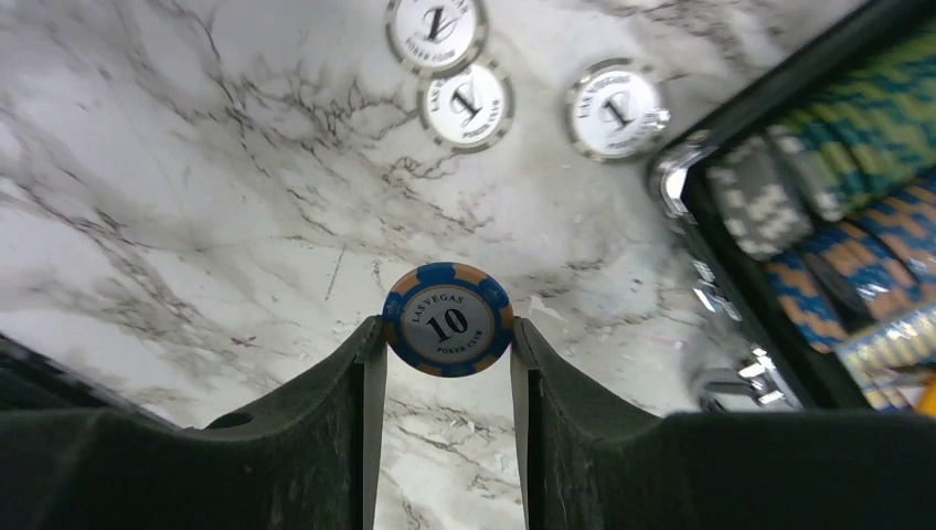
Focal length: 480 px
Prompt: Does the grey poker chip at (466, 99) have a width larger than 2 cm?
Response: Yes

